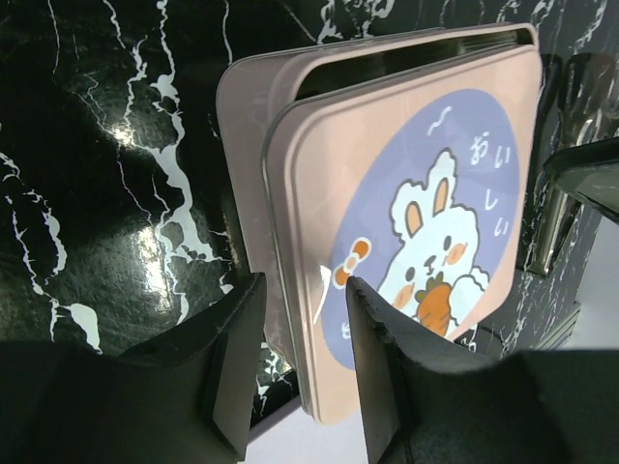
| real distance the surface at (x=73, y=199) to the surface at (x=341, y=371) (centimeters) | 15 |
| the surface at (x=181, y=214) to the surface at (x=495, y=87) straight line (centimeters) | 17 |
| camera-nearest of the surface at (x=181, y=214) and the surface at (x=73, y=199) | surface at (x=73, y=199) |
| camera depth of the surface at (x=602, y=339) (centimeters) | 76 |
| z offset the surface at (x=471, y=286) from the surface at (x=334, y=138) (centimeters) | 12 |
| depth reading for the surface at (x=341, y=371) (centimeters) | 19 |
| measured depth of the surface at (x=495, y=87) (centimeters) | 18 |
